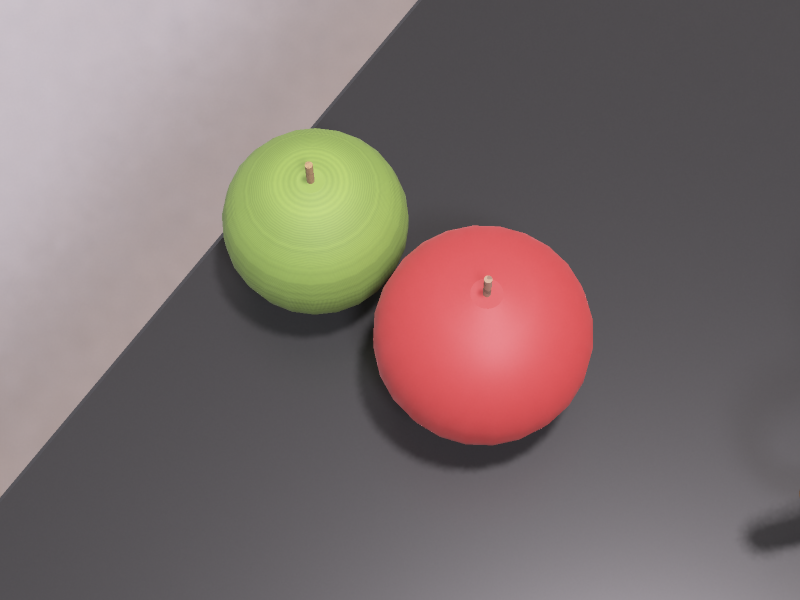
**How far off is the spot at (415, 469) from whoever took this picture, in millimetres?**
526

**In terms of depth, which comes first from the camera: the spot at (318, 108) or the spot at (623, 244)?**
spot at (623, 244)

**Distance of the spot at (563, 281) from the lens, in millimetres?**
492

**How far into the scene is the spot at (409, 170), counting from the camera, in millimetres?**
571

